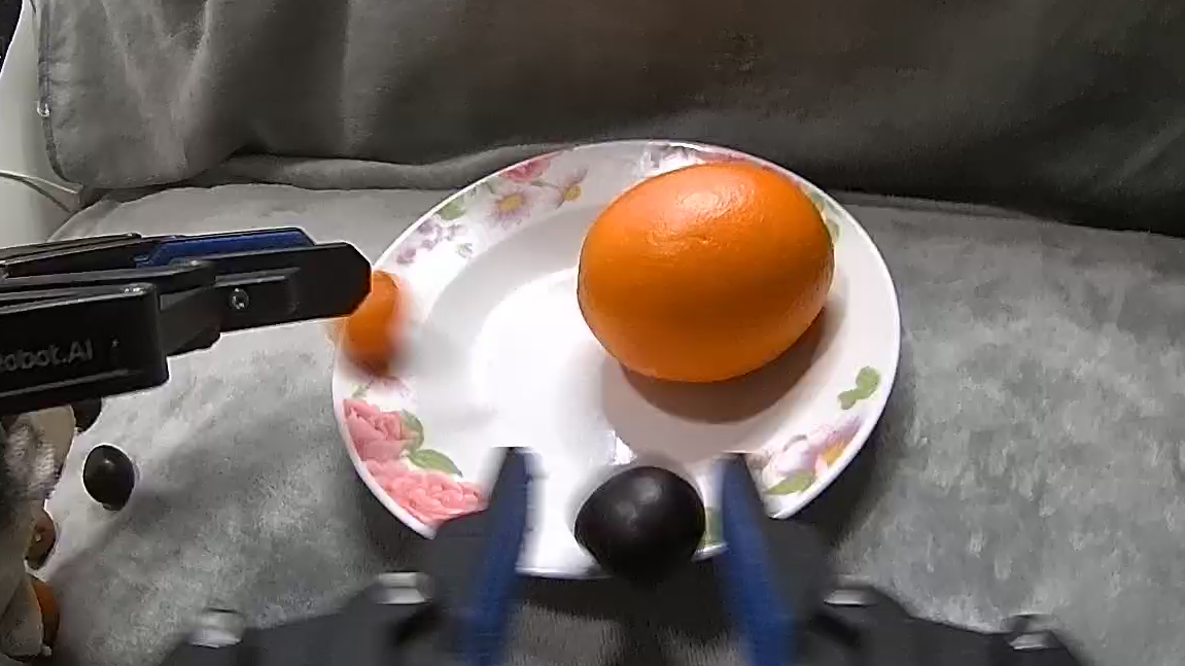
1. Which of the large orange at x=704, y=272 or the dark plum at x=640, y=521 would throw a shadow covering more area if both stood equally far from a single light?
The large orange.
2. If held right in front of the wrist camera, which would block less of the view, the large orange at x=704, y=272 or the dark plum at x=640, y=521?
The dark plum.
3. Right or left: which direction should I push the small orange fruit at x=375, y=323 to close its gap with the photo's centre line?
Right.
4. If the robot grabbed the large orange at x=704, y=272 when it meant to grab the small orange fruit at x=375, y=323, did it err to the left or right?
Right.
